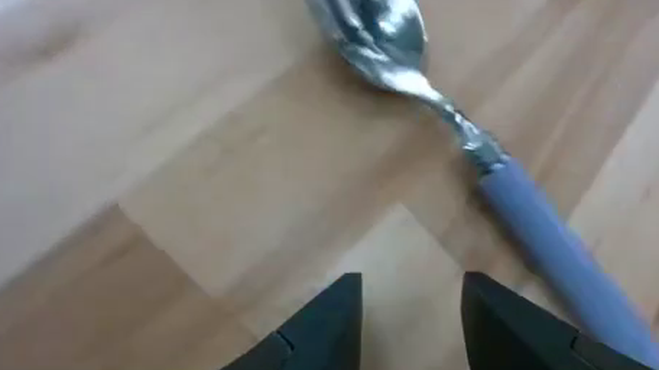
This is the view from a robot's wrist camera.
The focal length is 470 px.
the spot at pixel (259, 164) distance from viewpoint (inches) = 4.4
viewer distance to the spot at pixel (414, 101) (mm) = 129
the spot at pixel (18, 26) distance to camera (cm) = 10.4
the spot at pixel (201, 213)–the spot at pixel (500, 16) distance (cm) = 11.2
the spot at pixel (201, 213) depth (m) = 0.104
